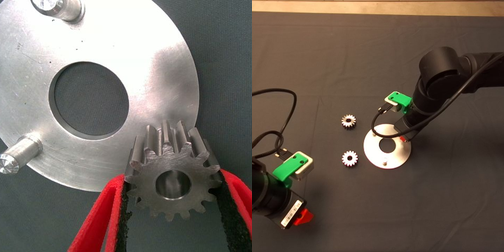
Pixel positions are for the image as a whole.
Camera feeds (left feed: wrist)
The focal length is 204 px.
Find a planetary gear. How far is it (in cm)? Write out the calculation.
Pixel: (173, 178)
Endpoints: (165, 120), (177, 213)
Size in the image = sqrt((177 - 165)^2 + (213 - 120)^2) = 94 px
Physical size: about 4.3 cm
Distance from the camera = focal length * physical size / size in the image = 204 * 4.3 / 94 = 9.3 cm
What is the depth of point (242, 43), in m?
0.12
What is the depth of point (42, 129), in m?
0.13
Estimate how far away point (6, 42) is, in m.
0.11
